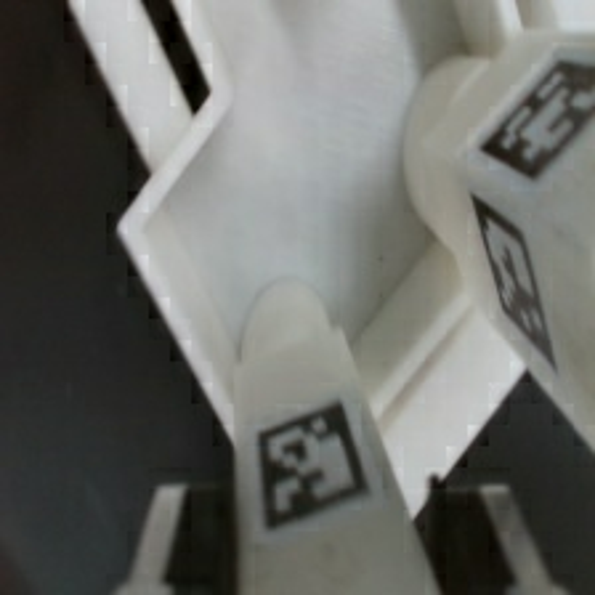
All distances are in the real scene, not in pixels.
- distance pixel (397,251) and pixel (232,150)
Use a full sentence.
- A straight line from pixel (397,251) to pixel (232,150) would be 60 millimeters long.
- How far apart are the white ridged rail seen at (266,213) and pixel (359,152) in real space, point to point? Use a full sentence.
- In the real scene, the white ridged rail seen at (266,213) and pixel (359,152) are separated by 33 millimeters, point to point.
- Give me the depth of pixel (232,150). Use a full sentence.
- Pixel (232,150) is at a depth of 135 millimeters.
